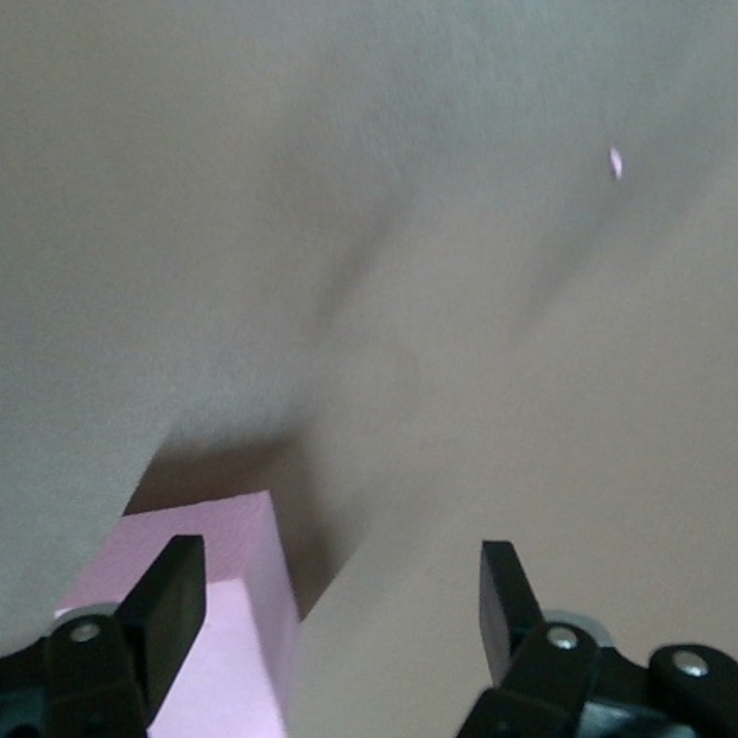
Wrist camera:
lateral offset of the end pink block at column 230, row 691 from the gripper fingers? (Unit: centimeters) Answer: left: 3.9
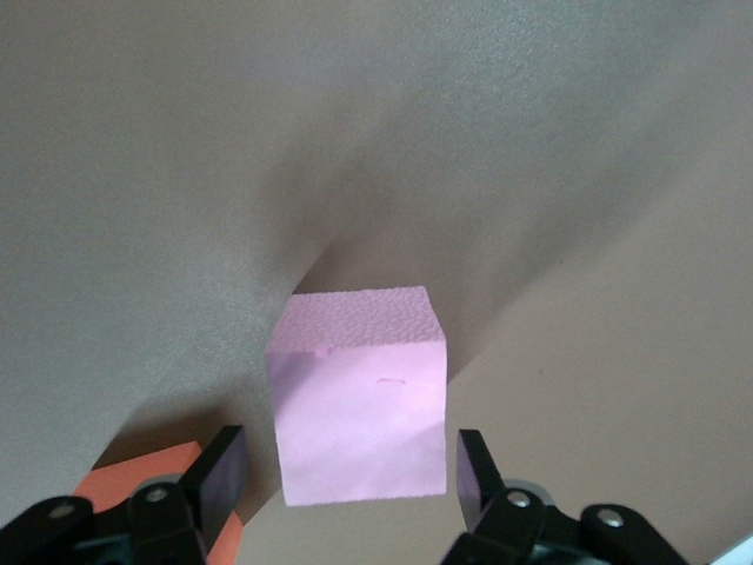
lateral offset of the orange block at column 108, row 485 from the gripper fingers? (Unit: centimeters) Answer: left: 11.5
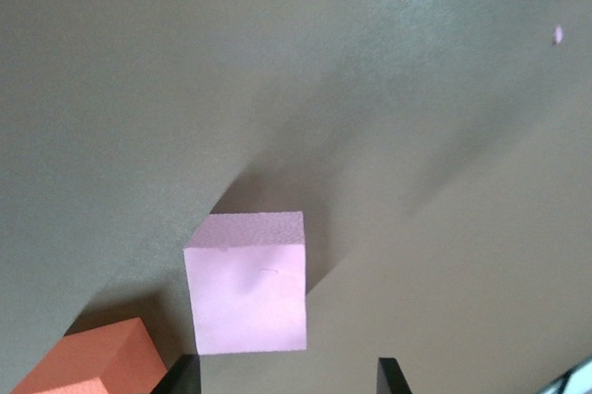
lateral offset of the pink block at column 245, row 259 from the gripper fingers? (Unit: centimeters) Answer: left: 2.3
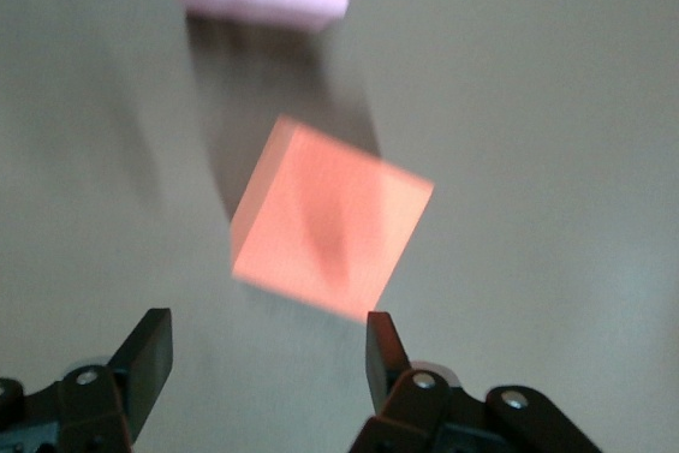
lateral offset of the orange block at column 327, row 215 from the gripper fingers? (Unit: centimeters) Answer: right: 2.1
